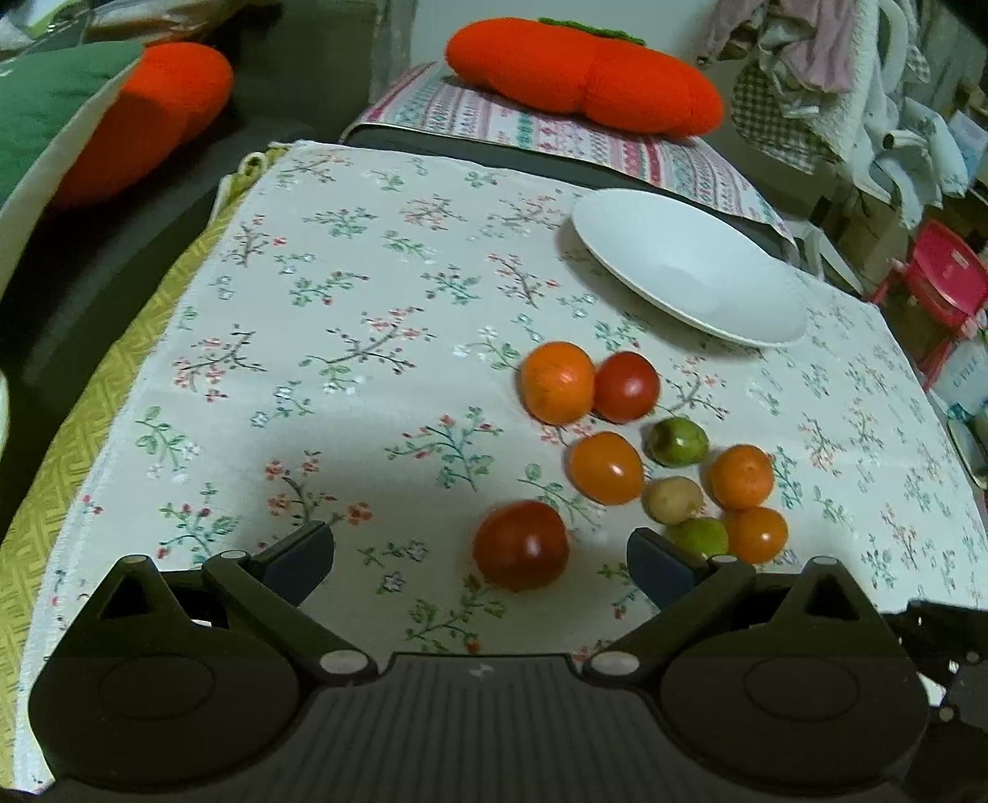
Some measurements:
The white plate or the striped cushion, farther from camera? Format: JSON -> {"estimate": "striped cushion"}
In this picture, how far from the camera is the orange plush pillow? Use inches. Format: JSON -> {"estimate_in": 14.9}
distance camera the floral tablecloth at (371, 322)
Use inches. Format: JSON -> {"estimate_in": 10.6}
